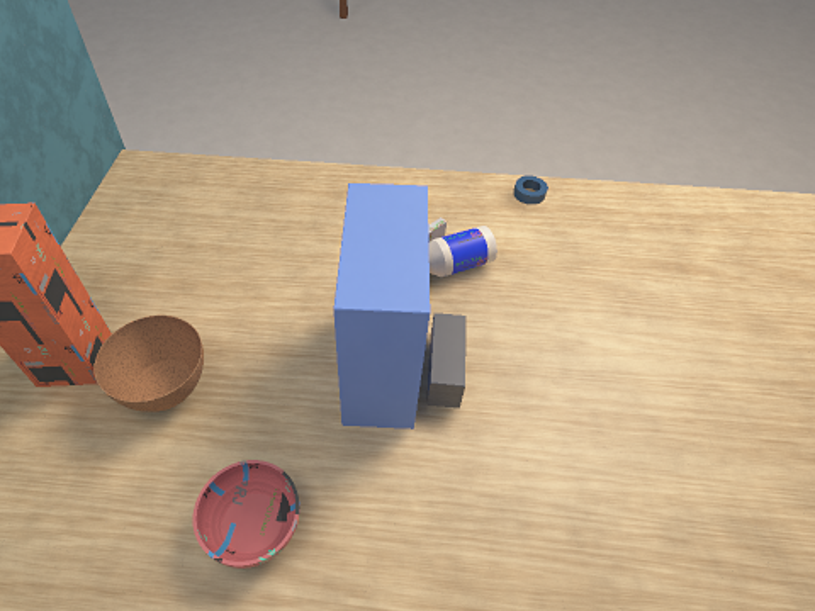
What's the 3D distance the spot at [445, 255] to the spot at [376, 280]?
30.1 cm
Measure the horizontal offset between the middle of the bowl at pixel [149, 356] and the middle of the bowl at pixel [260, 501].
22.9 cm
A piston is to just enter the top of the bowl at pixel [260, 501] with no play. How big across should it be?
10.4 cm
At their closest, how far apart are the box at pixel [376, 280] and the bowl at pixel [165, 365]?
17.5 cm
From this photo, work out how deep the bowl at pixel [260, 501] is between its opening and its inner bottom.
3.9 cm
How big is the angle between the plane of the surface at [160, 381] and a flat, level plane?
0 degrees
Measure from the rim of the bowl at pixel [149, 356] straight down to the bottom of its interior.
6.5 cm
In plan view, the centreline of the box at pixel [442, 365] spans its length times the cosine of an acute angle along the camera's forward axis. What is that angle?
0 degrees
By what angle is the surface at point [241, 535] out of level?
0 degrees
